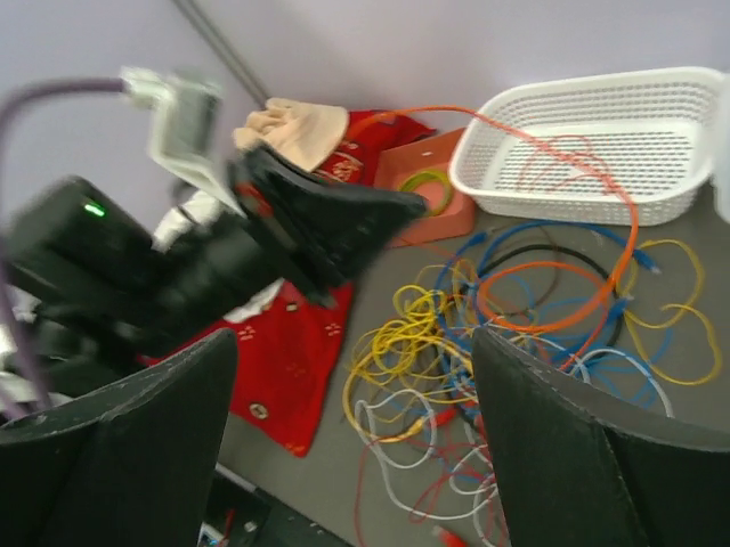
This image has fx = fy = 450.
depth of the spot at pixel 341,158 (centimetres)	82.0
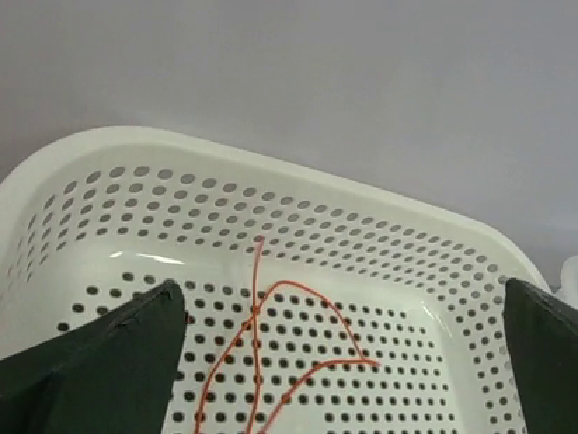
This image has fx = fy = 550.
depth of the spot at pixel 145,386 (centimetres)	12.3
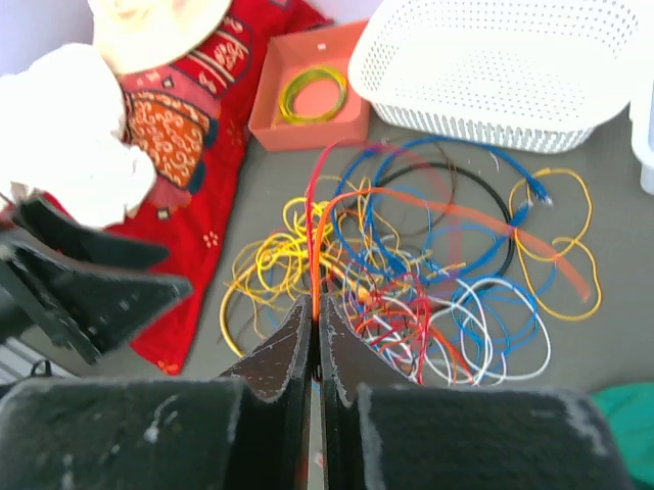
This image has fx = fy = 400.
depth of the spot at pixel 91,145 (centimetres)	53.1
